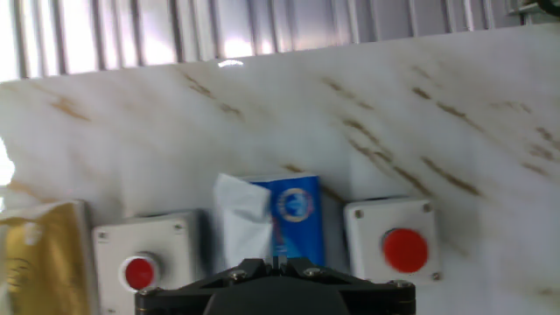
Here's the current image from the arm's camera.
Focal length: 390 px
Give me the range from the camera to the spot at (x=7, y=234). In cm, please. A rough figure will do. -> 33 cm.
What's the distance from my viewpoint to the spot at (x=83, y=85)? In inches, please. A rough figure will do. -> 16 in.
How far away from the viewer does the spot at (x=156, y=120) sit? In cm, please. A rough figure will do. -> 40 cm.
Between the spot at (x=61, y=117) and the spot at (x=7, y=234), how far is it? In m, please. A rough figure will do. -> 0.13 m.
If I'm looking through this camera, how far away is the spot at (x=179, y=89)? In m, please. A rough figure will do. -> 0.40 m.
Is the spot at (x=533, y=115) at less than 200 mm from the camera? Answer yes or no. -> No.
